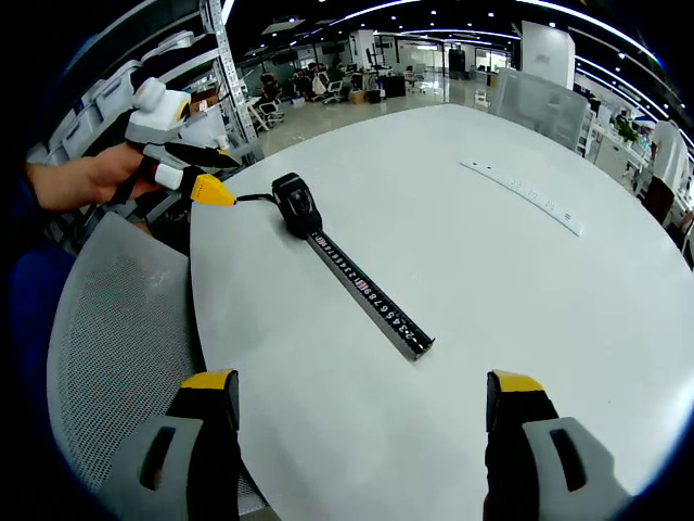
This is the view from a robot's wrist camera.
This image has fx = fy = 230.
please estimate depth for point (463, 162)
Measure in inches. A rough figure will do. approx. 17in
Judging from the image, how far is point (322, 264) from point (453, 424)? Measure in inches. A rough figure will do. approx. 9in
Camera-wise, point (459, 88) or point (317, 422), which is closer? point (317, 422)
Which sits further from the lens, point (322, 264) or point (453, 424)? point (322, 264)
How far off is point (394, 306) from whoever took this picture? Measure in inches. A rough figure will do. approx. 9in
What depth does the camera see point (375, 350) at? Measure in inches. A rough figure will do. approx. 9in
How far are point (375, 350) and point (394, 306) from each other? Measure in inches. A rough figure will do. approx. 2in
